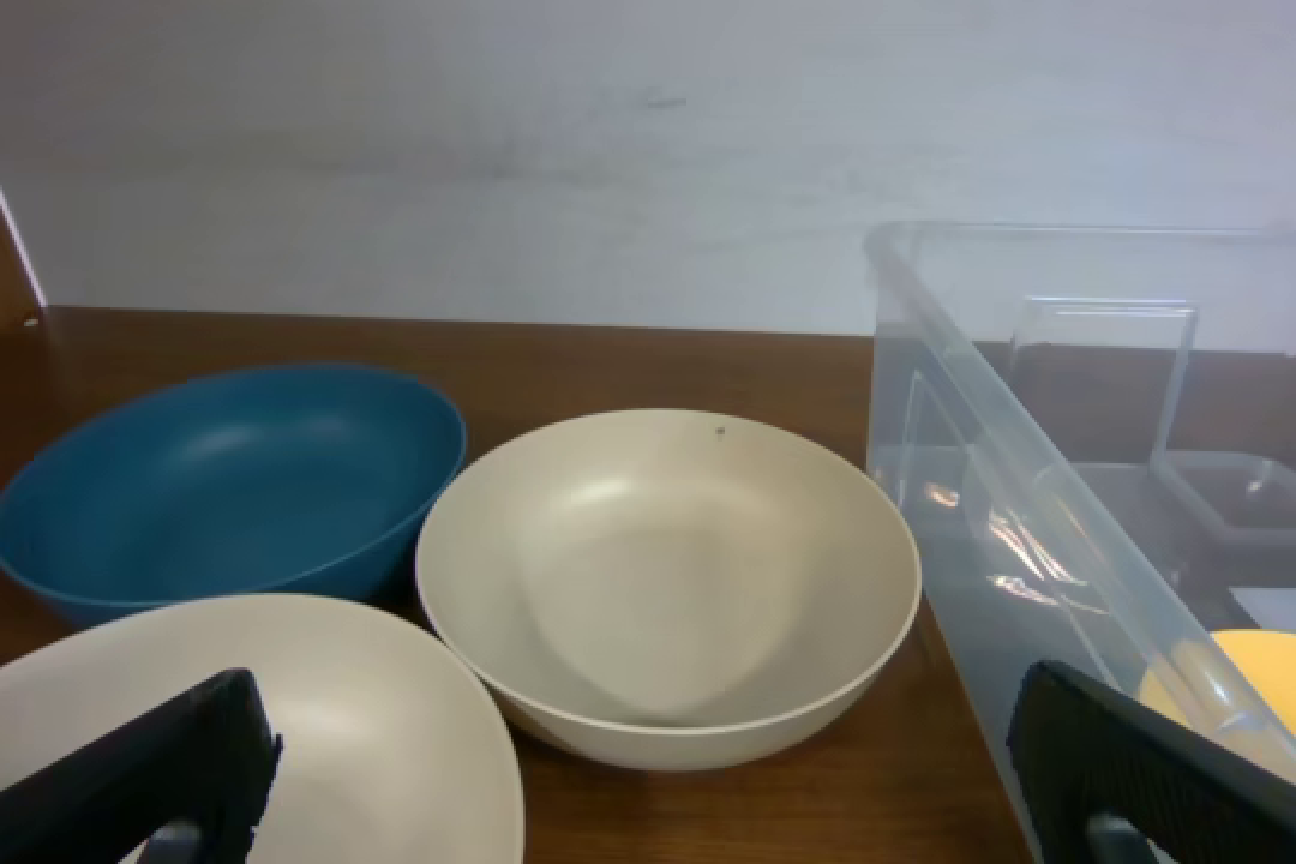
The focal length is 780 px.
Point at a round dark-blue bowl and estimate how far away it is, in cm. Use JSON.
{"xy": [250, 483], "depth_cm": 43.0}
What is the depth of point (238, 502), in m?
0.416
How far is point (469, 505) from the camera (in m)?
0.346
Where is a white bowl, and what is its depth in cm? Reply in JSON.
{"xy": [673, 560], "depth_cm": 38.0}
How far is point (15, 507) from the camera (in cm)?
33.4
